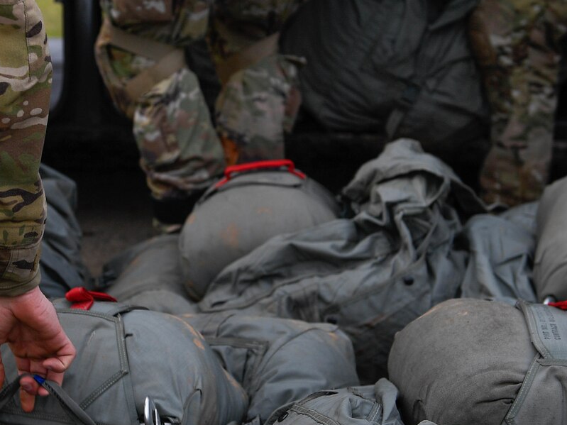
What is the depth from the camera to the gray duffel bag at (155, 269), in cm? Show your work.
Edges: (104, 267), (195, 311)
True size parallel to the image plane ≈ 24.1 cm
Size in pixels = √((195 - 104)² + (311 - 267)²) = 101 px
Focal length ≈ 1000 px
Depth = focal length · true size / size in pixels = 1000 · 24.1 / 101 = 238.6 cm
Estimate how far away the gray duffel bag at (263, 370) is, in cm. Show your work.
Edges: (183, 315), (359, 383)
True size parallel to the image plane ≈ 34.2 cm
Size in pixels = √((359 - 183)² + (383 - 315)²) = 189 px
Depth = focal length · true size / size in pixels = 1000 · 34.2 / 189 = 181.0 cm
